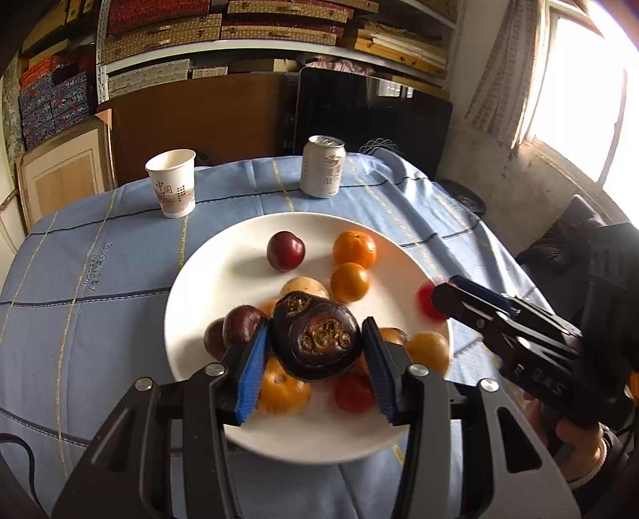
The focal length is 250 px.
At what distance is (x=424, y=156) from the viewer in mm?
1309

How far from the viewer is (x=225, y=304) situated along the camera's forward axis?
0.722 feet

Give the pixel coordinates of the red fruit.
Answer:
[425,299]

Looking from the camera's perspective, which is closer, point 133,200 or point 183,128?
point 133,200

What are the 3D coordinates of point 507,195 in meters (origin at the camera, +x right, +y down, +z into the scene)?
(1.099, -0.387, 1.053)

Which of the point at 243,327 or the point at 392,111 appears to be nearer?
the point at 243,327

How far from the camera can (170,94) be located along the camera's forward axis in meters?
0.72

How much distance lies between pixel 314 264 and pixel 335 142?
20.6 centimetres

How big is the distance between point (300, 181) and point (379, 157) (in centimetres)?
27.0

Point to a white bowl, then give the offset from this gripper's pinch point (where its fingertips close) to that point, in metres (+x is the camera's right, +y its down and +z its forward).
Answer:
(224, 280), offset (-0.092, -0.018, 0.103)

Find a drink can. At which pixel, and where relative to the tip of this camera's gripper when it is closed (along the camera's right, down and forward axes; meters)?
[323,166], offset (0.011, -0.178, 0.213)

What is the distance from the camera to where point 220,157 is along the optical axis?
3.337ft

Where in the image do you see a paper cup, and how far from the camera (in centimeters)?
[172, 182], 26.9 centimeters

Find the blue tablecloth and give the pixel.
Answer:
[80, 287]

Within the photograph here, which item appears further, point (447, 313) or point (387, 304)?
point (387, 304)

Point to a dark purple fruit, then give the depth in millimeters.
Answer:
[315,339], 105 millimeters

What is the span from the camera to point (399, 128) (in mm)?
1140

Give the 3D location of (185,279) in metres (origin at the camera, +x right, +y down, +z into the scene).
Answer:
(-0.117, 0.014, 0.199)

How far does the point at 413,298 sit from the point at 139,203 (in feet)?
1.39

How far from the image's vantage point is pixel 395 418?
6.4 centimetres

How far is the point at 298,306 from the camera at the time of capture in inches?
4.53

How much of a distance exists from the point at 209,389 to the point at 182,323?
5.30 inches

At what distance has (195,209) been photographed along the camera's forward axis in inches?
13.01
